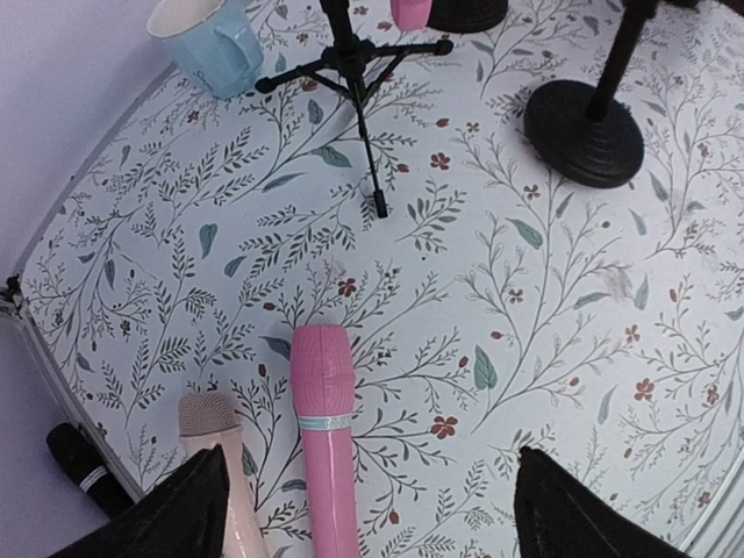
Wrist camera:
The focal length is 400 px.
1. To bring the cream-coloured handheld microphone near 207,421 to the pink plastic microphone near 321,351, should the robot move it toward the left or the right side of the image?
right
2. Taking the tall stand near 585,134 as the fixed target, in which direction, right or left, must the cream-coloured handheld microphone near 207,421 travel within the frame?
right
3. Which way, left or right, should the cream-coloured handheld microphone near 207,421 be dragged across the image to reach the tripod near 350,55?
right
4. Would a 100 millimetres advance of the gripper push its fingertips past the spot where they're even with the tall stand near 585,134? True or false?
False
